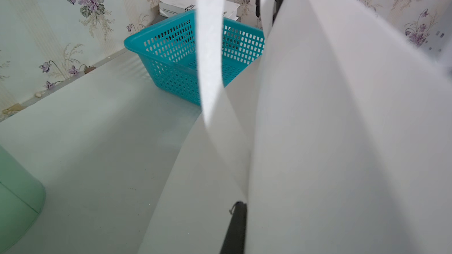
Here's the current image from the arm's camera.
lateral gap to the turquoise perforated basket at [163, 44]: Left by 20.4 cm
